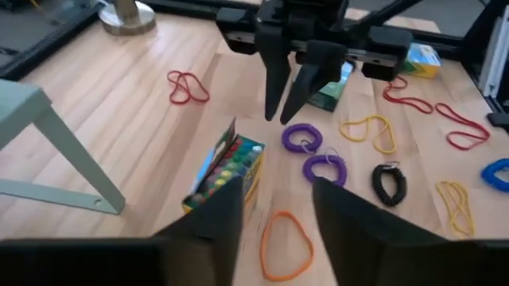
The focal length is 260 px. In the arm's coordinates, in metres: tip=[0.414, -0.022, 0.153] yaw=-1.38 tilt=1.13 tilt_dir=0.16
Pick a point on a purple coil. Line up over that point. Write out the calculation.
Purple coil: pixel (303, 127)
Going straight down, the gripper lands: below the image
Error right in the image ~ 0.061 m
Error up in the image ~ 0.200 m
Image right, in the arm's axes = (cos(yaw), sin(yaw)) = (cos(-1.38), sin(-1.38)) = (0.190, -0.982)
Image up, in the arm's axes = (-sin(yaw), cos(yaw)) = (0.982, 0.190)
Move = error right * image right + error up * image up = 0.061 * (0.190, -0.982) + 0.200 * (0.982, 0.190) = (0.208, -0.022) m
Goal = tip + move = (0.414, -0.022) + (0.208, -0.022) = (0.622, -0.044) m
Distance to move = sqrt(0.208**2 + (-0.022)**2) = 0.209 m
Lined up before the move (within 0.02 m)? 0.209 >= 0.02, so no
